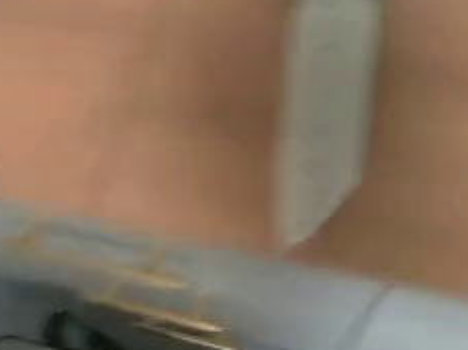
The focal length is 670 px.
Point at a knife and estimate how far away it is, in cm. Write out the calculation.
Pixel: (332, 91)
Edge pixels: (288, 29), (379, 40)
Size in the image = √((379 - 288)² + (40 - 29)²) = 92 px
Actual size ≈ 4.8 cm
Distance from the camera = focal length · actual size / size in the image = 670 · 4.8 / 92 = 35.0 cm
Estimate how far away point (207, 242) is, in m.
0.330
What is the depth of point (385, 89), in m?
0.339
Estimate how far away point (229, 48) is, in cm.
36.1
